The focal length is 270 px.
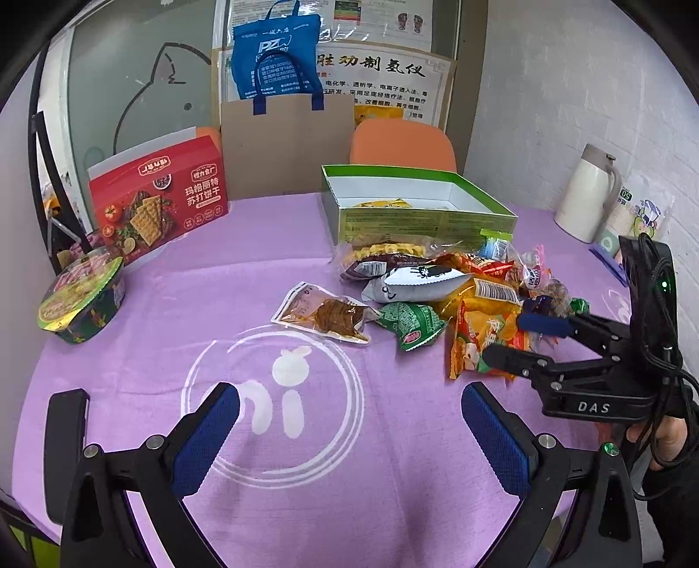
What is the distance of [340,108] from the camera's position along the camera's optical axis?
672 millimetres

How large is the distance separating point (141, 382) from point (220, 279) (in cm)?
15.4

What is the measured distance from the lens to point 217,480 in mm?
142

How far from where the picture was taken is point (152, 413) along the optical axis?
168 mm

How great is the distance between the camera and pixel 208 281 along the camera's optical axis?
29.2 cm

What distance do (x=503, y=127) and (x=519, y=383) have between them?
3.413 feet

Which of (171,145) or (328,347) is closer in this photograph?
(328,347)

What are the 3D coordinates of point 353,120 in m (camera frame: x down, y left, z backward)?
(-0.595, -0.007, -0.708)

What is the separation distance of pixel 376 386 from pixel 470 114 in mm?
1253

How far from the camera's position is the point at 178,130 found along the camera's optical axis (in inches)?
30.06

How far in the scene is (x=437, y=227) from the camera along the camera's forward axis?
13.06 inches

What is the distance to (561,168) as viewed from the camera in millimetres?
566

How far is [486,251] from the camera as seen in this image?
0.326m

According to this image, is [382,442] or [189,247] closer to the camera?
[382,442]

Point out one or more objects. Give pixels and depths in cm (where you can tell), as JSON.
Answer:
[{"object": "red cracker box", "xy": [162, 192], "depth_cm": 31.0}, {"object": "paper bag", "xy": [284, 144], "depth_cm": 69.8}, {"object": "noodle bowl", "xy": [81, 297]}, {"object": "orange packet", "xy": [472, 341], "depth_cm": 20.9}, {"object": "open green box", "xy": [420, 219], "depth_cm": 31.9}, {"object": "brown clear packet", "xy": [323, 313]}]

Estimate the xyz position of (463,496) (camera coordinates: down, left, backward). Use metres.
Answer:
(0.134, -0.080, -0.144)

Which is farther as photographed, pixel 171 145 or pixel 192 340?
pixel 171 145

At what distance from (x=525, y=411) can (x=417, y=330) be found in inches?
5.05
